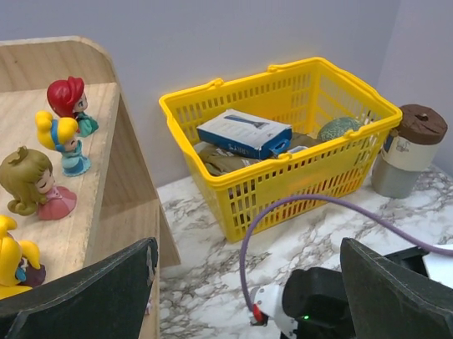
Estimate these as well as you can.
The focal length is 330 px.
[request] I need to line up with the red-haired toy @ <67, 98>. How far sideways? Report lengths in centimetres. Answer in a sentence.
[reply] To be in line with the red-haired toy @ <67, 98>, the fingertips should slide 17.3 cm to the left.
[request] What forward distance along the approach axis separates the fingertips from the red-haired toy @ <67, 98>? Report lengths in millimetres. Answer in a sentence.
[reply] Along the gripper's pointing direction, the red-haired toy @ <67, 98> lies ahead of the fingertips by 187 mm.
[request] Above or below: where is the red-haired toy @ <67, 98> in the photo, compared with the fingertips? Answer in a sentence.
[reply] In the photo, the red-haired toy @ <67, 98> is above the fingertips.
